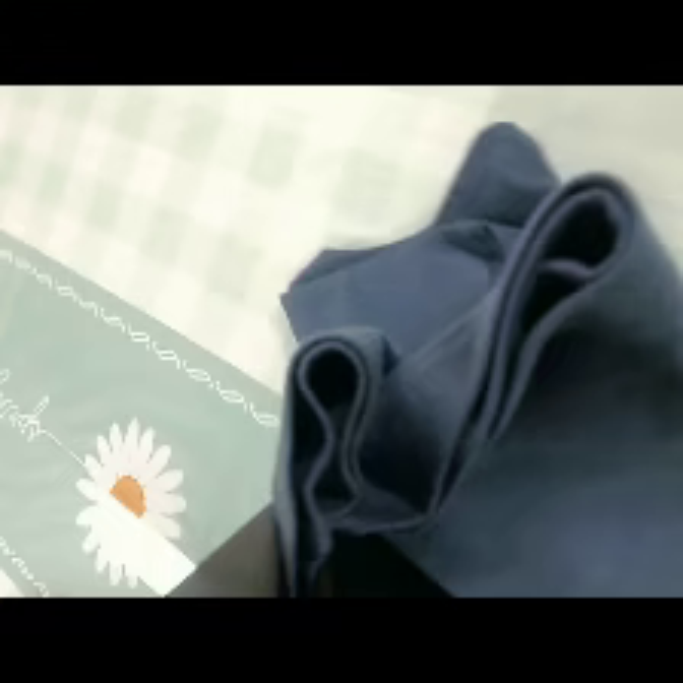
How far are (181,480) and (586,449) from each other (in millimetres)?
279

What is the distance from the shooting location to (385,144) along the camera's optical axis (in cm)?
40.9

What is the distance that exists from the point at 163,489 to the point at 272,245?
19.1 centimetres

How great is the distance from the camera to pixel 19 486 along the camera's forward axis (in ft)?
1.944

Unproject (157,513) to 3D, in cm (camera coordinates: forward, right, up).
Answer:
(50.3, -10.0, -9.7)

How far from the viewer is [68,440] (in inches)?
22.35

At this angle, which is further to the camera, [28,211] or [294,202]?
[28,211]

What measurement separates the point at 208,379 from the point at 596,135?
278mm

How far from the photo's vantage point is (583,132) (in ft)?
1.117

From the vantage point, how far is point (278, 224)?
0.453m

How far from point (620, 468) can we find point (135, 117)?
1.432 ft

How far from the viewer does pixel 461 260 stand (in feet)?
1.196

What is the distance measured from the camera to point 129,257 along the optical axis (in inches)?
21.38

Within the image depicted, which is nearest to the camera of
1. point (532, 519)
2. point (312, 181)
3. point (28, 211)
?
point (532, 519)

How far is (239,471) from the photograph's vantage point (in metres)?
0.462

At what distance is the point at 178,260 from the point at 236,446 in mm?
146

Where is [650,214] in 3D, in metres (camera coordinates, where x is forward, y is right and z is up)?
(0.317, 0.160, 0.074)

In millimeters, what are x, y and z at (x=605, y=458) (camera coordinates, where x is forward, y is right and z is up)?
(312, 137, -35)

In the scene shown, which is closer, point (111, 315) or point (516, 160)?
point (516, 160)

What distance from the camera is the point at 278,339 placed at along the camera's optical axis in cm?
44.6

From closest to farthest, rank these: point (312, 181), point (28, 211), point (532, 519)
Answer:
point (532, 519)
point (312, 181)
point (28, 211)

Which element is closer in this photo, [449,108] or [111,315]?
[449,108]

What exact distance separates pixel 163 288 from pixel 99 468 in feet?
0.491
